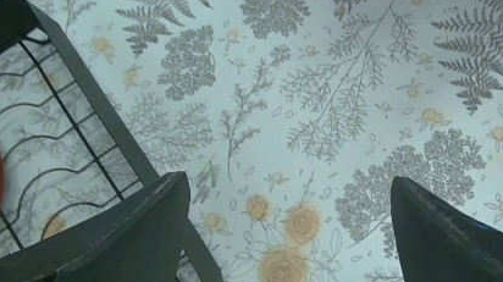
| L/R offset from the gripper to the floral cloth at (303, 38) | right 1.0 cm |
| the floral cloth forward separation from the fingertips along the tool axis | 25.5 cm |
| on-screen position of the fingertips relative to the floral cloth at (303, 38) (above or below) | below |
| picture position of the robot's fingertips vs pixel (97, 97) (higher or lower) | lower |
